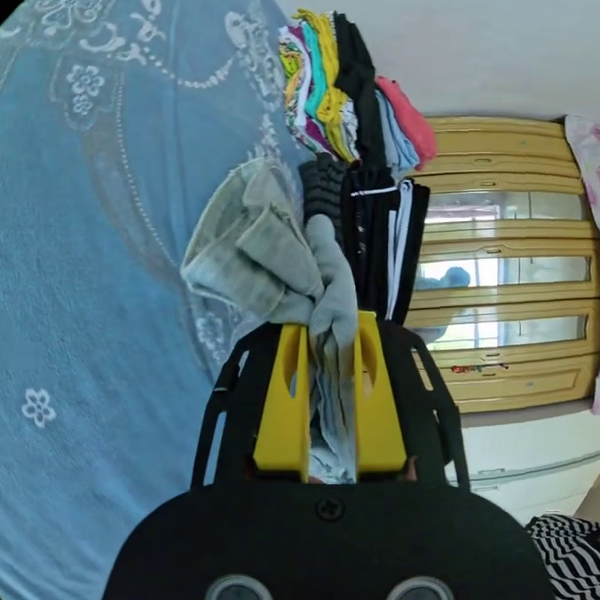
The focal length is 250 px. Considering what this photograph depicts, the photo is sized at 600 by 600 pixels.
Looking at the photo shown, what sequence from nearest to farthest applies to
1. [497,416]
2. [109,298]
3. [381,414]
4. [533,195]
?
1. [381,414]
2. [109,298]
3. [533,195]
4. [497,416]

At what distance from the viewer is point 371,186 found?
1.808 ft

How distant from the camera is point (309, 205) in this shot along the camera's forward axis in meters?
0.56

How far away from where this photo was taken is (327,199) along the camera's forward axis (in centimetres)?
56.2

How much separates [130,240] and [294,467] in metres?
0.22

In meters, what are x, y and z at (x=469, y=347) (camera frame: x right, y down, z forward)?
(1.132, 0.306, 1.393)

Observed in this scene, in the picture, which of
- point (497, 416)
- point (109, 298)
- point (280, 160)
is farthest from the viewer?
point (497, 416)

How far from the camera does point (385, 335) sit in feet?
0.33

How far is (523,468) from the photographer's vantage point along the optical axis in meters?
1.26

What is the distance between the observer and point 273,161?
1.443ft

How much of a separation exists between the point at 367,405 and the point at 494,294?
169.3 centimetres

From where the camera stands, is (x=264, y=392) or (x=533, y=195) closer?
(x=264, y=392)

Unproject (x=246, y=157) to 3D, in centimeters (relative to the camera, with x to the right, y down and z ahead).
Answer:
(-8.9, -22.3, 35.6)

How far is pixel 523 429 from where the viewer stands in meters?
1.23

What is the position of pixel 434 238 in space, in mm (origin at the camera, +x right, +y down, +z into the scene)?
(808, -390, 1353)

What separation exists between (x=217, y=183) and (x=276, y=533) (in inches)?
13.53

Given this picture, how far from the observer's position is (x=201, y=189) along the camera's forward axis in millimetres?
270

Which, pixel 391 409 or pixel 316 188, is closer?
pixel 391 409

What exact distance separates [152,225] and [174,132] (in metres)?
0.12

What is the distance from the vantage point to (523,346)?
122.4 centimetres

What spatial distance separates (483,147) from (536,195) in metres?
0.46

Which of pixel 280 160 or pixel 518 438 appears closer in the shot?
pixel 280 160

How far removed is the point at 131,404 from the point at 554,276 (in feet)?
6.58
